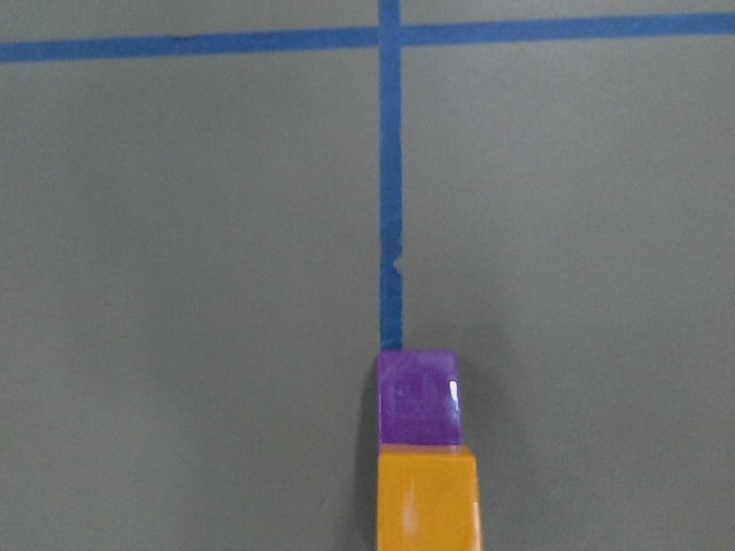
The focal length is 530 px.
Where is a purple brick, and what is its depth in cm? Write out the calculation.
Location: (419, 413)
Edges: (378, 398), (458, 398)
Apparent size = 458 - 378 = 80 px
True size ~ 2.9 cm
Distance from the camera = focal length * true size / apparent size = 530 * 2.9 / 80 = 19.2 cm
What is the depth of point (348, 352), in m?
0.229
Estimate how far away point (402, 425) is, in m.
0.189
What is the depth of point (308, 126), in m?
0.240
